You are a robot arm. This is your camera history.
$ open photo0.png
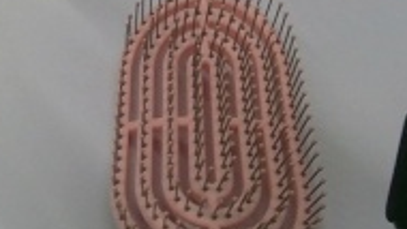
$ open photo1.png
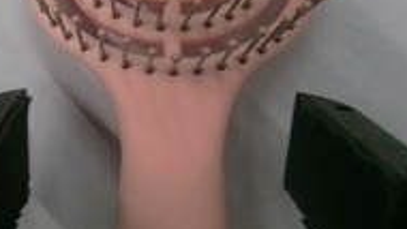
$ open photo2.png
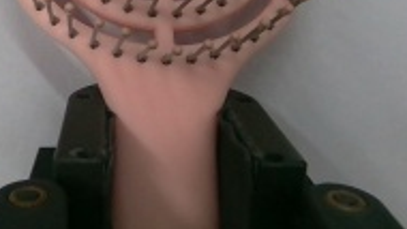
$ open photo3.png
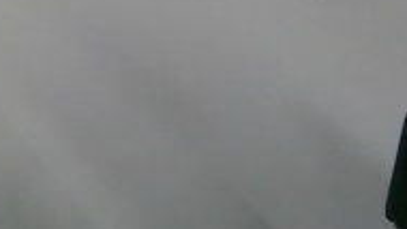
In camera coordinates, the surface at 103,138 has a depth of 133 mm.
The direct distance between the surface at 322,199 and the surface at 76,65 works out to 82 mm.
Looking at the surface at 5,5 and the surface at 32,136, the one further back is the surface at 5,5.
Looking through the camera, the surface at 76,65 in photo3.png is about 146 mm away.
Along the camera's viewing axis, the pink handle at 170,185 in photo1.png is 88 mm out.
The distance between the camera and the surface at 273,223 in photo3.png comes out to 126 mm.
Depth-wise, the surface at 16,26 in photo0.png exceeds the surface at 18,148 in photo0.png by 29 mm.
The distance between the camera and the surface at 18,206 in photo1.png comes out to 80 mm.
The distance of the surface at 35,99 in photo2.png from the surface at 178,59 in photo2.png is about 41 mm.
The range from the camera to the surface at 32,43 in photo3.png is 149 mm.
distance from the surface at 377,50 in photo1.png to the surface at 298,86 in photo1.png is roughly 21 mm
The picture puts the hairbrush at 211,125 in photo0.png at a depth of 179 mm.
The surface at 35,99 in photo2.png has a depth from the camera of 102 mm.
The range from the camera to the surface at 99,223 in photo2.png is 69 mm.
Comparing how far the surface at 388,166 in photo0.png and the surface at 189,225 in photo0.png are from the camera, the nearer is the surface at 189,225 in photo0.png.
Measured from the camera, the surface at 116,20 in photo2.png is 77 mm away.
